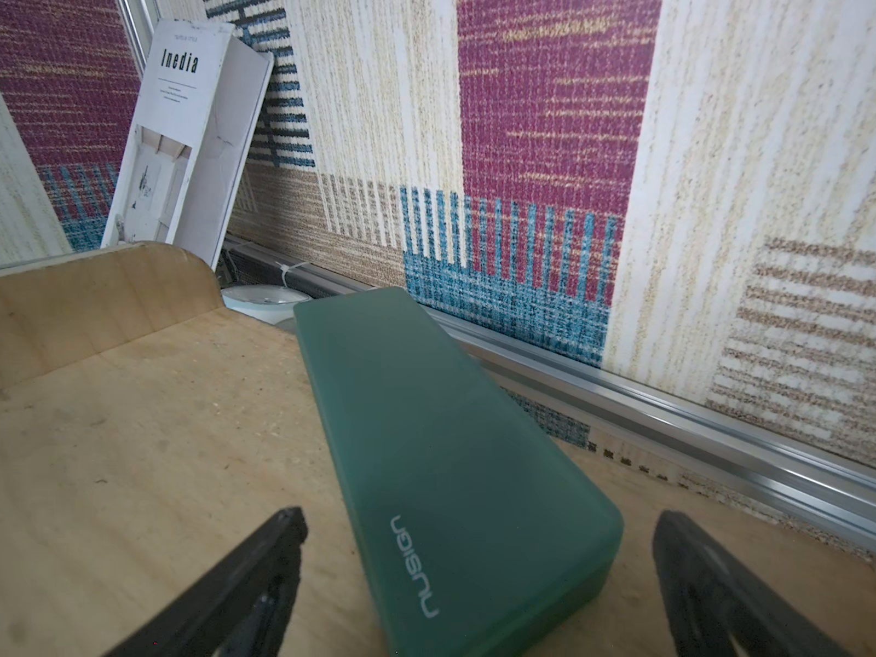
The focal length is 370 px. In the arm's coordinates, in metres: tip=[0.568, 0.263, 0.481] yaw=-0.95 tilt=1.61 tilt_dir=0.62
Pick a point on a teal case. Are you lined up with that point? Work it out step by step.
Teal case: pixel (488, 530)
Spot straight below the gripper: (481, 561)
Gap right in the picture ≈ 0.002 m
Gap up in the picture ≈ 0.008 m
Picture right, in the arm's axes = (cos(yaw), sin(yaw)) = (cos(-0.95), sin(-0.95)) = (0.582, -0.813)
Picture up, in the arm's axes = (-sin(yaw), cos(yaw)) = (0.813, 0.582)
Move = gap right × picture right + gap up × picture up = 0.002 × (0.582, -0.813) + 0.008 × (0.813, 0.582) = (0.008, 0.003) m
Goal = tip + move = (0.568, 0.263) + (0.008, 0.003) = (0.576, 0.266) m
Length of the move = √(0.008² + 0.003²) = 0.009 m
Lined up (within 0.02 m)? 0.009 < 0.02, so yes
